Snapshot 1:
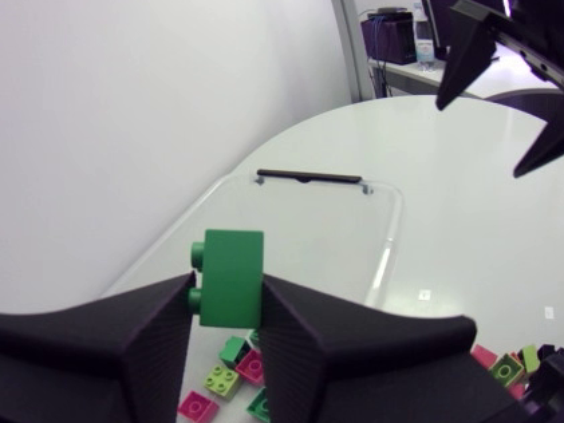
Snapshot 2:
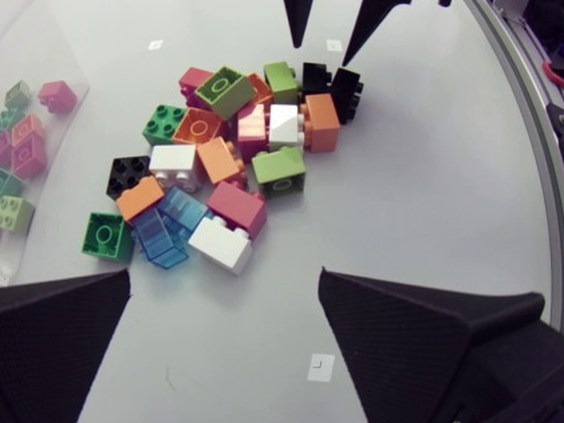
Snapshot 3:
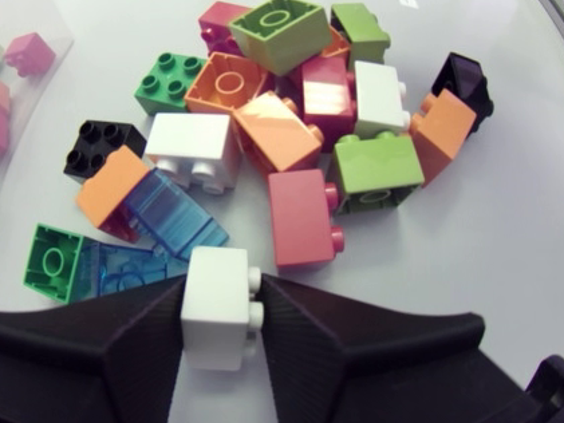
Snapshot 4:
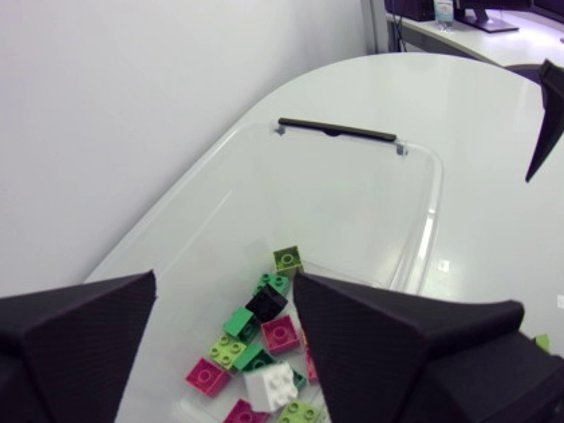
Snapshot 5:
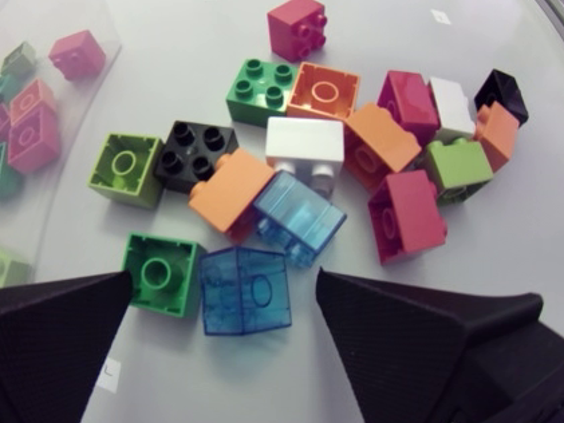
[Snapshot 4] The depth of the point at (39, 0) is 23.2 cm.
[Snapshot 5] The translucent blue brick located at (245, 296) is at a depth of 10.6 cm.
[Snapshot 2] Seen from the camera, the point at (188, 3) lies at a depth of 31.2 cm.
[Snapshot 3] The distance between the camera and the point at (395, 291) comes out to 12.3 cm.
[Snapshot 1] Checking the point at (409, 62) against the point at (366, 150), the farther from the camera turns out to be the point at (409, 62).
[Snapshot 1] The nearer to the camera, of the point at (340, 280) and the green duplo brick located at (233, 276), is the green duplo brick located at (233, 276).
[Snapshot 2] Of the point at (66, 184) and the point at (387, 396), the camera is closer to the point at (387, 396).
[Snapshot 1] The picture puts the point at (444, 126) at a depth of 67.5 cm.
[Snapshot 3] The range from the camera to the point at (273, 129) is 10.9 cm.
